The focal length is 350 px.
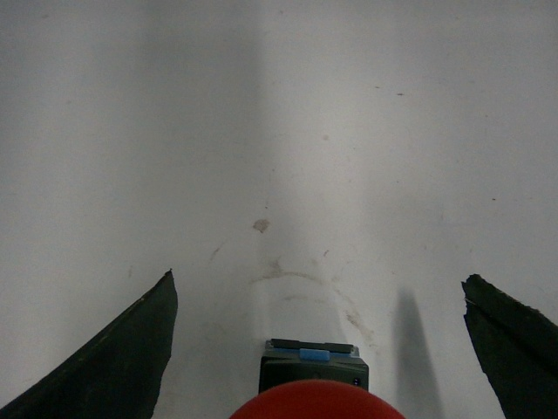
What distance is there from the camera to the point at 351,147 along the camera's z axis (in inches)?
5.29

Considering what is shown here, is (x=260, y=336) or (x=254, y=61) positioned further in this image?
(x=254, y=61)

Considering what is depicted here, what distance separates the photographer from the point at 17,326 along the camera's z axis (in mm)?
120

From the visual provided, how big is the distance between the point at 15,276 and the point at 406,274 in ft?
0.452

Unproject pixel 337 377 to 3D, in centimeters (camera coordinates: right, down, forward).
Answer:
(1.4, 4.5, 10.1)

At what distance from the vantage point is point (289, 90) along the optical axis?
14.1 cm

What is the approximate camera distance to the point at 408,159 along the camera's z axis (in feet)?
0.436

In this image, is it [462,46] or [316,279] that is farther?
[462,46]

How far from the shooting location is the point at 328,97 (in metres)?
0.140

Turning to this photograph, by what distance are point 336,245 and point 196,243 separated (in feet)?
0.164

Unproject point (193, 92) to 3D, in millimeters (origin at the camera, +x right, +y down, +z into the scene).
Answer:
(-38, -51, 141)

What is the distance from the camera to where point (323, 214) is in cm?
12.8

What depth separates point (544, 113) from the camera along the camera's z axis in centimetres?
13.7

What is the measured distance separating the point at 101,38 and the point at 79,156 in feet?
0.178

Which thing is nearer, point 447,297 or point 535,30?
point 447,297

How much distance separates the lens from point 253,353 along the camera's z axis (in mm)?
116

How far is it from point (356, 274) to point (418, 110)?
6.9cm
